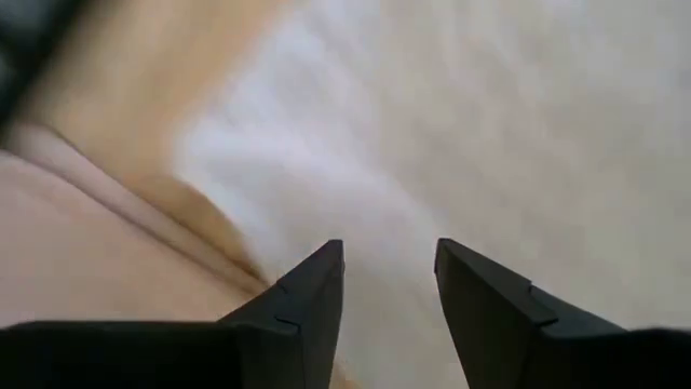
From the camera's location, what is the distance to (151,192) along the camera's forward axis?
0.196 metres

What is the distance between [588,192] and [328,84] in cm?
12.6

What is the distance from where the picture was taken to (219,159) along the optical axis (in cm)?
18.8

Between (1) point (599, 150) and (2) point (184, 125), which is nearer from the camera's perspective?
(1) point (599, 150)

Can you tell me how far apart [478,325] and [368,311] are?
0.278 feet

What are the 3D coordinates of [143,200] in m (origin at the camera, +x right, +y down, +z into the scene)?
(-0.117, 0.002, 0.198)

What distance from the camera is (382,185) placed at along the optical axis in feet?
0.534

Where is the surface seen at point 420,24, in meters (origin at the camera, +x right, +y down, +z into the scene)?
(0.035, -0.085, 0.170)

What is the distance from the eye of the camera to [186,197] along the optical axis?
0.190 meters

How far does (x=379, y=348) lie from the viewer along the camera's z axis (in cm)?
15.2

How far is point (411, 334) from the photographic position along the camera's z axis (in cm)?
14.9

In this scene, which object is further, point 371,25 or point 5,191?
point 5,191

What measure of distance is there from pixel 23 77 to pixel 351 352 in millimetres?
264

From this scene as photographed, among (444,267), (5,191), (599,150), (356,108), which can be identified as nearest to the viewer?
(444,267)

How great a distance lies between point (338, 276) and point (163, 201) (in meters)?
0.145

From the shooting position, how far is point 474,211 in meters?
0.150

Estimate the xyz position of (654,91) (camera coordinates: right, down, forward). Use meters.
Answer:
(0.123, -0.043, 0.139)

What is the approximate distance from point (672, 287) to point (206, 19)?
25.8 centimetres

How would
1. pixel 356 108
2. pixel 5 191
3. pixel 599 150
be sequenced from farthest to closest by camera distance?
pixel 5 191, pixel 356 108, pixel 599 150

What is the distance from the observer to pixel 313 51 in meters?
0.183

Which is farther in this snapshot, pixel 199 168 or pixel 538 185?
pixel 199 168

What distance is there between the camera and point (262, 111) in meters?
0.186

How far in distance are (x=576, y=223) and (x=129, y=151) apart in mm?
234
